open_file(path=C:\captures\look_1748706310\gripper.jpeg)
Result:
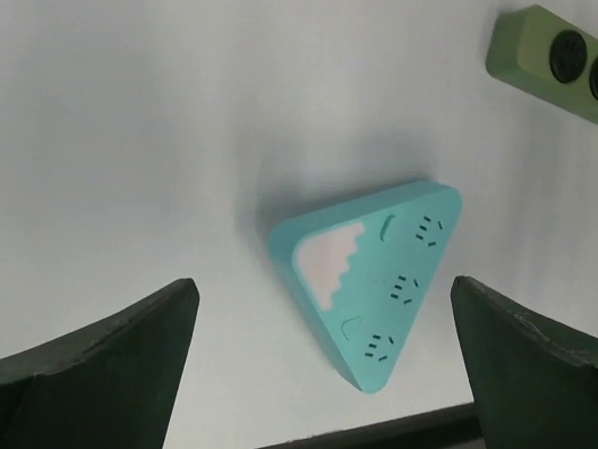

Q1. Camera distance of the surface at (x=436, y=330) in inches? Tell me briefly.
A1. About 13.5 in.

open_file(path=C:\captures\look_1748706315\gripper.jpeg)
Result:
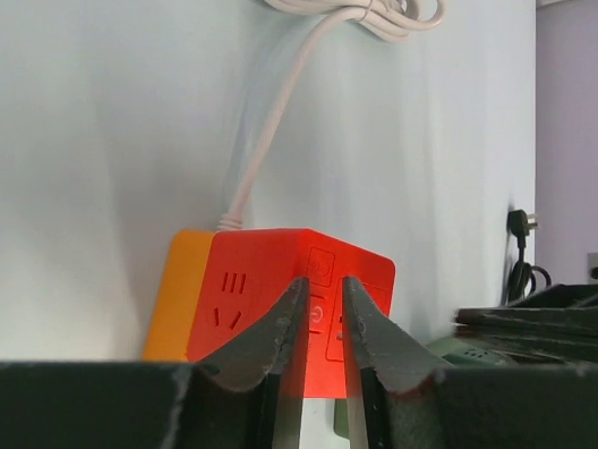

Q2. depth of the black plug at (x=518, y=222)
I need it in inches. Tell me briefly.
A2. Roughly 23.5 in from the viewpoint.

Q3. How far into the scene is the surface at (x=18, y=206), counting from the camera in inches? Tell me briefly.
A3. Approximately 6.6 in.

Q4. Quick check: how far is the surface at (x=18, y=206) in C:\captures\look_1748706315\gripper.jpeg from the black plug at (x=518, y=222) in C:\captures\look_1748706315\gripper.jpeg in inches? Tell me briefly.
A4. That's roughly 23.3 in.

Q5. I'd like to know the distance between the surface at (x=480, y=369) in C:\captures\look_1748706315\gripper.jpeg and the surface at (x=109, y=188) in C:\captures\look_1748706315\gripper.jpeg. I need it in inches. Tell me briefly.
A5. Roughly 7.4 in in a straight line.

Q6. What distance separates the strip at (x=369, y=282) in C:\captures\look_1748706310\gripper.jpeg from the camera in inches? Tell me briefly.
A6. The camera is 10.6 in from the strip at (x=369, y=282) in C:\captures\look_1748706310\gripper.jpeg.

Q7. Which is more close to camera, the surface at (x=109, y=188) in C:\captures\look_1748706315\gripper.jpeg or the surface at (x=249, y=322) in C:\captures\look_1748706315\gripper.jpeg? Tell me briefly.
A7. I'd say the surface at (x=249, y=322) in C:\captures\look_1748706315\gripper.jpeg.

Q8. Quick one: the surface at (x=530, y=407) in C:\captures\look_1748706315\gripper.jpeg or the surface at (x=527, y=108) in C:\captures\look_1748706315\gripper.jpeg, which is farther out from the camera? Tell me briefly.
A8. The surface at (x=527, y=108) in C:\captures\look_1748706315\gripper.jpeg is further.

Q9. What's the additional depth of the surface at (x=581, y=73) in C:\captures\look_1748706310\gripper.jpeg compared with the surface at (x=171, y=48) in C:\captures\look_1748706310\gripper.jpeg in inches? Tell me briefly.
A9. 2.7 in more distance.

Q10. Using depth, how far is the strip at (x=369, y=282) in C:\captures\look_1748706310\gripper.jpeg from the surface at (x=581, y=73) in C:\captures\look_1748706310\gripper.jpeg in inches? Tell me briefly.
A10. Roughly 9.0 in in a straight line.

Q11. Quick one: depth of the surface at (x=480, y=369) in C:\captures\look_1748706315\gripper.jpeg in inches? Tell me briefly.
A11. I'd estimate 1.3 in.

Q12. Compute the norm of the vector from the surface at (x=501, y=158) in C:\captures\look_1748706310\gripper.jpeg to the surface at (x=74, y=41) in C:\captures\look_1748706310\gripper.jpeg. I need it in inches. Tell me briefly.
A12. Best guess: 11.6 in.

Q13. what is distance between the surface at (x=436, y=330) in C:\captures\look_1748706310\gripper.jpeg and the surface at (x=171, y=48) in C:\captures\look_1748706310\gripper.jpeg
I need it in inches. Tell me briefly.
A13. Just about 10.7 in.

